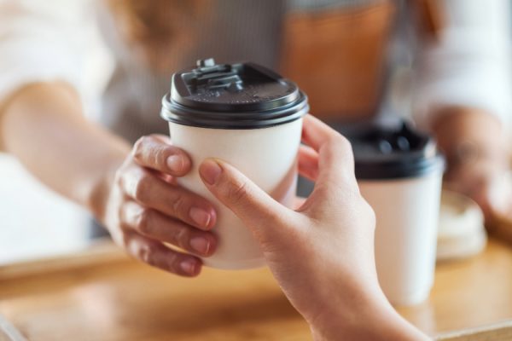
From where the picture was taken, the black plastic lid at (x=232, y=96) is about 25.3 inches away.
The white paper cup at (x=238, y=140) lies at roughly 24.9 inches from the camera.
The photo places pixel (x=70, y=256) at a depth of 33.7 inches.
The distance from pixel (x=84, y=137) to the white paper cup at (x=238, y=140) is 9.8 inches.
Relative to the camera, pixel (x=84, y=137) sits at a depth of 33.4 inches.
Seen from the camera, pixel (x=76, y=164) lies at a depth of 32.8 inches.
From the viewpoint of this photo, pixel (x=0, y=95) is 35.4 inches away.
